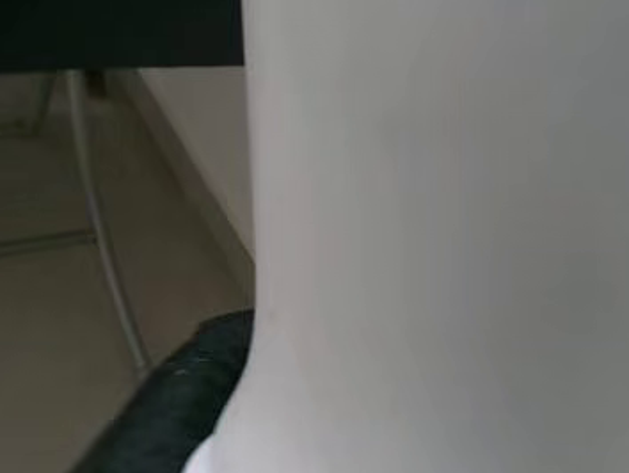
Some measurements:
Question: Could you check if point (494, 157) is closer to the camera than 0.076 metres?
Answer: Yes

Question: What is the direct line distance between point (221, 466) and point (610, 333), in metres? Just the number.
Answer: 0.035

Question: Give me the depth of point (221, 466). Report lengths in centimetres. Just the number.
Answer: 6.2

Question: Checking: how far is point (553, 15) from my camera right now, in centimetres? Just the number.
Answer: 5.2

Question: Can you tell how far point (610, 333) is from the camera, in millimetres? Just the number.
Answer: 58

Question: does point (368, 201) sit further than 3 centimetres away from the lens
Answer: Yes

